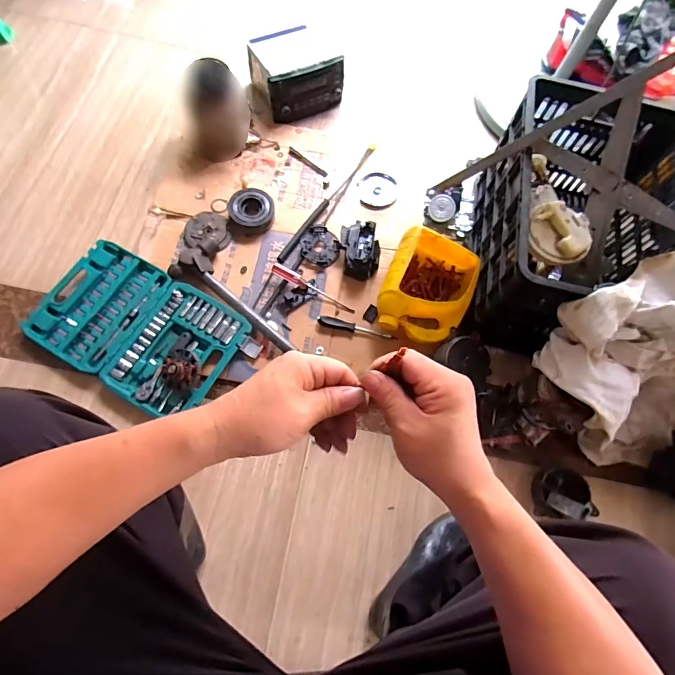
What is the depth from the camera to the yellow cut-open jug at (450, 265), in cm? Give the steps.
Edge pixels: (447, 238), (406, 338)
Physical size parallel to the image plane ~ 22.7 cm
Apparent size = sqrt((447 - 406)**2 + (338 - 238)**2) = 108 px
Focal length ~ 410 px
Distance from the camera = focal length * physical size / apparent size = 410 * 22.7 / 108 = 86.2 cm
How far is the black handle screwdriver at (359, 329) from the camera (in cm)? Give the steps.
Edge pixels: (316, 320), (394, 338)
Physical size parallel to the image plane ~ 16.9 cm
Apparent size = sqrt((394 - 316)**2 + (338 - 320)**2) = 80 px
Distance from the camera = focal length * physical size / apparent size = 410 * 16.9 / 80 = 86.6 cm
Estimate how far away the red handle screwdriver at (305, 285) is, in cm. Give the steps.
Edge pixels: (272, 264), (352, 313)
Physical size parallel to the image plane ~ 20.5 cm
Apparent size = sqrt((352 - 272)**2 + (313 - 264)**2) = 94 px
Distance from the camera = focal length * physical size / apparent size = 410 * 20.5 / 94 = 89.4 cm
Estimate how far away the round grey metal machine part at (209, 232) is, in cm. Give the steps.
Edge pixels: (182, 235), (231, 235)
Physical size parallel to the image plane ~ 11.1 cm
Apparent size = 231 - 182 = 49 px
Distance from the camera = focal length * physical size / apparent size = 410 * 11.1 / 49 = 92.9 cm
